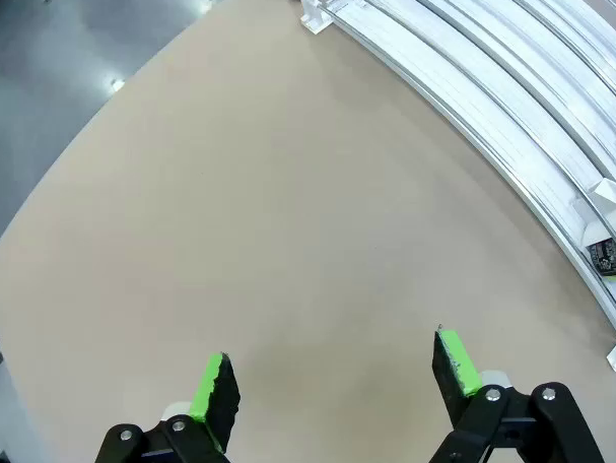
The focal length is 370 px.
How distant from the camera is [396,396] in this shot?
226 millimetres

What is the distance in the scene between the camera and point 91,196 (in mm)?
296

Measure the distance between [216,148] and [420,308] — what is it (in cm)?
19.0

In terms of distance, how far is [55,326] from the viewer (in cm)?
28.8

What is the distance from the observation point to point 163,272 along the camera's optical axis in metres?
0.270

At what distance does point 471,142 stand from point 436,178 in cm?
3.8

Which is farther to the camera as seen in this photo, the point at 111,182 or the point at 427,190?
the point at 111,182

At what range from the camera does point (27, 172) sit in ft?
4.926

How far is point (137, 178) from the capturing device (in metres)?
0.287

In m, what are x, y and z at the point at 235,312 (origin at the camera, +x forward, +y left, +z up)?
(0.255, 0.051, -0.058)

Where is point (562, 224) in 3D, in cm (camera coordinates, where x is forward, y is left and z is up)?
(21.3, -17.7, 0.5)

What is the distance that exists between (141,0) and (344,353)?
6.696 ft

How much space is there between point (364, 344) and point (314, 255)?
0.069 m

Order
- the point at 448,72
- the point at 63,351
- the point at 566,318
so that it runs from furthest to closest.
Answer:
the point at 63,351 → the point at 448,72 → the point at 566,318

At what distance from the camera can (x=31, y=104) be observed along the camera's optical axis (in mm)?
1588

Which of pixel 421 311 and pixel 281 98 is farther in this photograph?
pixel 281 98

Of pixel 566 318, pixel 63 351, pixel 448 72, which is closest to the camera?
pixel 566 318

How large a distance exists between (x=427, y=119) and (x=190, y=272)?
0.207 metres

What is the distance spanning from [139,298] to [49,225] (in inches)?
5.54

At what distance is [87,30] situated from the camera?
1.584 m

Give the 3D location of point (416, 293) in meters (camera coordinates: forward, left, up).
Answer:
(0.233, -0.072, -0.041)

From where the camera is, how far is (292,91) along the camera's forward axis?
269mm
